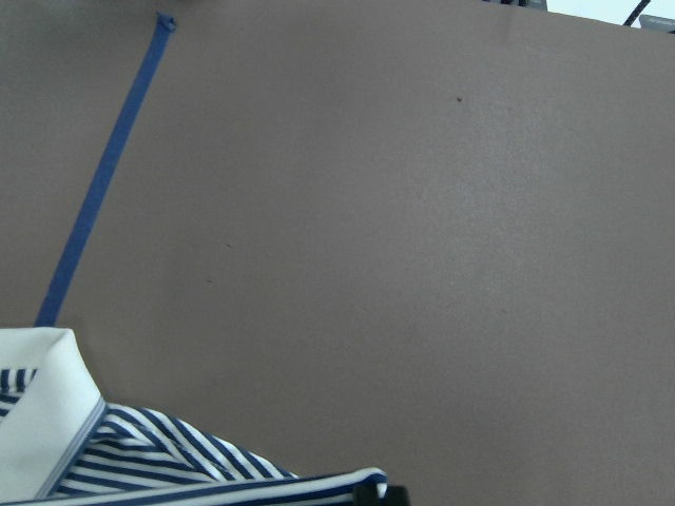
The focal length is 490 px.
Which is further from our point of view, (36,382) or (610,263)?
(610,263)

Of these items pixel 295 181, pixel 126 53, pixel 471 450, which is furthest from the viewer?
pixel 126 53

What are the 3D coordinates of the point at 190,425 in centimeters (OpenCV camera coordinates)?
(-6.9, 8.1, 22.7)

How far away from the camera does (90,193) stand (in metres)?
0.27

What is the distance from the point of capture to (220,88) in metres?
0.29

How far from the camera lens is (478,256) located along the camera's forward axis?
0.846 ft

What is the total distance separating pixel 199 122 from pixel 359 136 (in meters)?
0.09

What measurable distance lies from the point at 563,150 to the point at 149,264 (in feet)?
0.78

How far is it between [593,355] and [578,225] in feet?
0.23

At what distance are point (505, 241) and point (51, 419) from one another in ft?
0.79

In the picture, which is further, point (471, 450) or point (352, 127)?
point (352, 127)

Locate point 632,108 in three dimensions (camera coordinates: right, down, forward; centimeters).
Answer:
(17.5, -8.6, 29.0)

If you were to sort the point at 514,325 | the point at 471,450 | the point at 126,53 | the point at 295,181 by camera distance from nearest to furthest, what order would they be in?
the point at 471,450, the point at 514,325, the point at 295,181, the point at 126,53

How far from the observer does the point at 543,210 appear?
26.8 cm

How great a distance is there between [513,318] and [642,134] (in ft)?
0.46

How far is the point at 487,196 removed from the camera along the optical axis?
0.27 m

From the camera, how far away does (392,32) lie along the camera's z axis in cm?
30.6

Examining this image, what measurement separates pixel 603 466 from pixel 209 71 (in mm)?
297

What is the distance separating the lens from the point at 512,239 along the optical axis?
0.858 feet

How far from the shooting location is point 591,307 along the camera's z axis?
0.25 meters

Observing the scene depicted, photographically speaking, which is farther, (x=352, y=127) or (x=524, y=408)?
(x=352, y=127)

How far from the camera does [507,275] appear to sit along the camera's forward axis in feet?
0.84

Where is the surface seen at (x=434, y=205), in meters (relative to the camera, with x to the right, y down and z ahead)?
(0.052, -0.026, 0.267)
